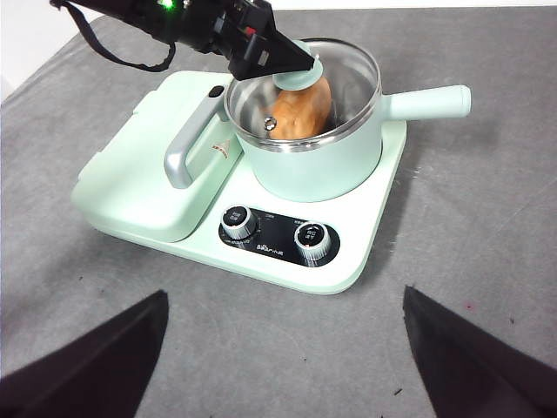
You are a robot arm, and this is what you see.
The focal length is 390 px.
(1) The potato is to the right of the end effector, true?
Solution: Yep.
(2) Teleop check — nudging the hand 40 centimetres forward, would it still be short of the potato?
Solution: Nope.
